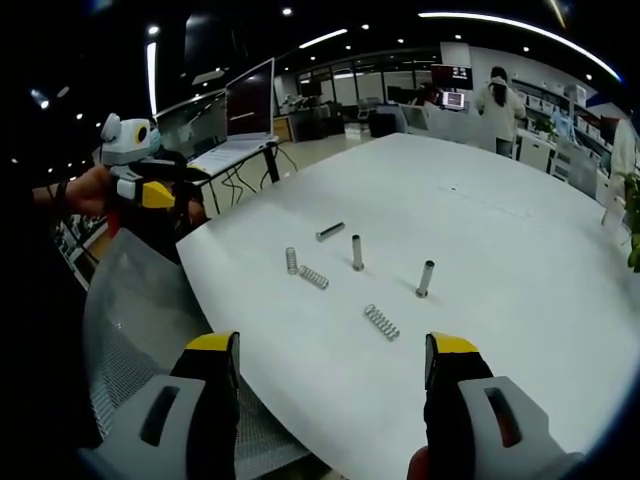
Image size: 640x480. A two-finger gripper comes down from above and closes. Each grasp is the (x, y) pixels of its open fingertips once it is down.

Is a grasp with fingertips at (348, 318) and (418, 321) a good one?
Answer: No

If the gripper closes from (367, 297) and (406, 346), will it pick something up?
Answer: Yes

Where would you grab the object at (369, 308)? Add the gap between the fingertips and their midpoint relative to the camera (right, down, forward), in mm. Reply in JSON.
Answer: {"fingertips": [[362, 298], [405, 347]], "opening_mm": 89, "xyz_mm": [68, 94, 241]}

